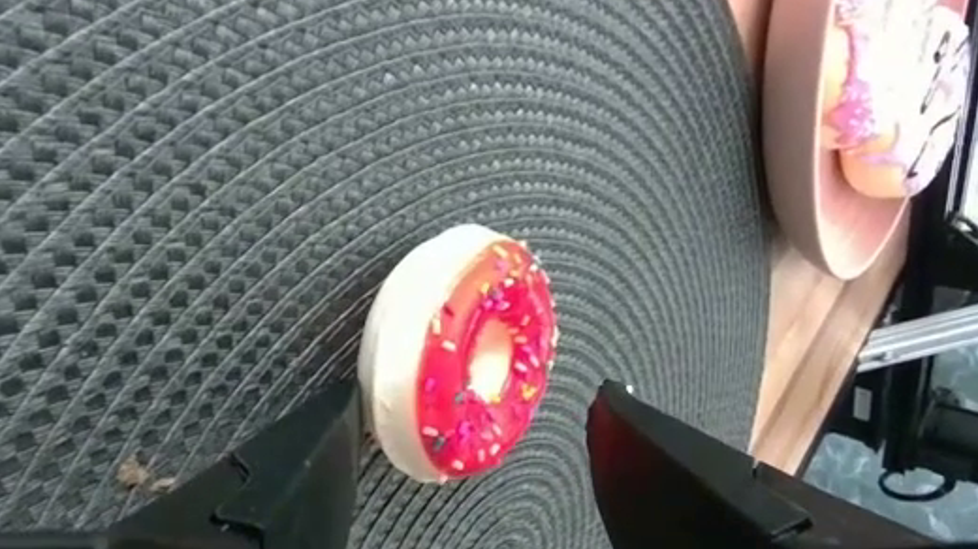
What depth does the camera see the cream donut at <459, 333> at? Use cm. A rough figure will do. 10 cm
